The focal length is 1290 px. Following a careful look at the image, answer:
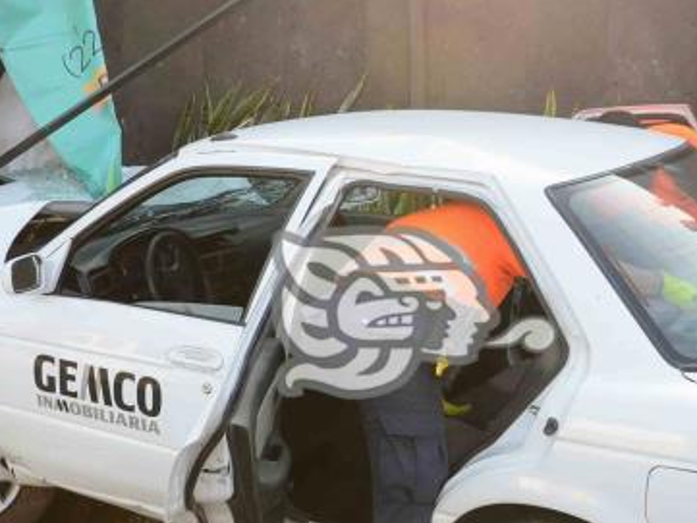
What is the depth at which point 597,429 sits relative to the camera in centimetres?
326

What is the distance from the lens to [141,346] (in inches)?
157

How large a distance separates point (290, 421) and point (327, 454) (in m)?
0.17

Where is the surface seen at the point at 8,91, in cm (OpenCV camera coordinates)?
(-157, -79, 611)

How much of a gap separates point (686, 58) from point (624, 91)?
44cm

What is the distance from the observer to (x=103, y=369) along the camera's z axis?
4.07m

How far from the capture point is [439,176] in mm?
3617

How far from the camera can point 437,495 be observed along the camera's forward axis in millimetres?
3592

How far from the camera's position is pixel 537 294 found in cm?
347

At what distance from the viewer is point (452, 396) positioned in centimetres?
409

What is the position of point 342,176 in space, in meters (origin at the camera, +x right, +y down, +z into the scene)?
(-0.02, -0.25, 3.79)

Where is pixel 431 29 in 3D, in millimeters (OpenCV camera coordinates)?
(507, -1407, 7889)

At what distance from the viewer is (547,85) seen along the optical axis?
799 centimetres

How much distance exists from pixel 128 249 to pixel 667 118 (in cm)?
361

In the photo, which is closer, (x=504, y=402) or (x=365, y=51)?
(x=504, y=402)

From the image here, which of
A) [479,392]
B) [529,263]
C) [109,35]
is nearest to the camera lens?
[529,263]

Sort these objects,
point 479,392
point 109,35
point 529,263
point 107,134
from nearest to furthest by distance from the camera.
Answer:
point 529,263, point 479,392, point 107,134, point 109,35

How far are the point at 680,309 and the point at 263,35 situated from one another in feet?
16.3

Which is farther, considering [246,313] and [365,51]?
[365,51]

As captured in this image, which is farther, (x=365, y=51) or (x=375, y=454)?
(x=365, y=51)

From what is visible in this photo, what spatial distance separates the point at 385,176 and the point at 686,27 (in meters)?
4.91

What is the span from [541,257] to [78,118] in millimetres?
3099

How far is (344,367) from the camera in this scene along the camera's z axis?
363 cm
